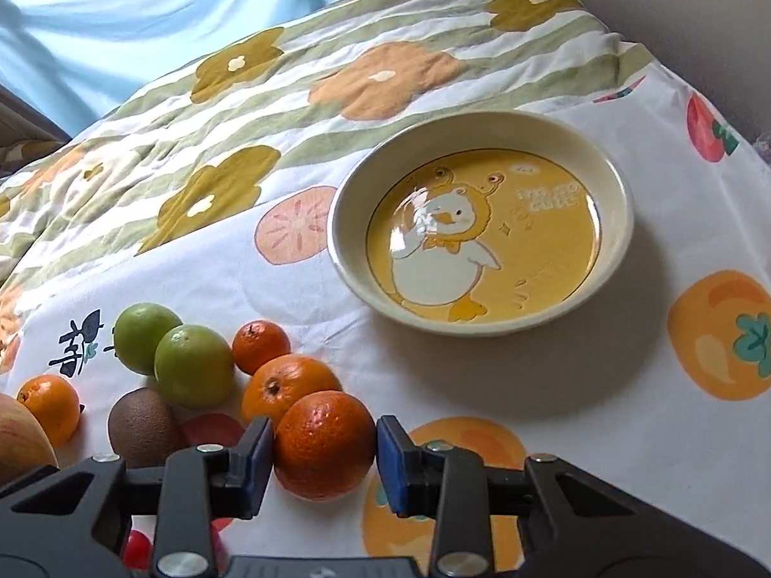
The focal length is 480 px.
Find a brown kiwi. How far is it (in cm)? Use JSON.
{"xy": [145, 433], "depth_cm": 27.9}
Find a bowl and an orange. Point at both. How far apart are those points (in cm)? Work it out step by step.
Bowl: at (475, 222), depth ≈ 30.6 cm
Orange: at (326, 444), depth ≈ 13.2 cm
Gap in the image plane ≈ 14.4 cm
Depth gap = 30.6 − 13.2 = 17.4 cm
Total distance = √(gap in the image plane² + depth gap²) = √(14.4² + 17.4²) = 22.6 cm
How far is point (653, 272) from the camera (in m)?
0.24
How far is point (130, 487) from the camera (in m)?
0.09
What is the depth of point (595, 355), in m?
0.23
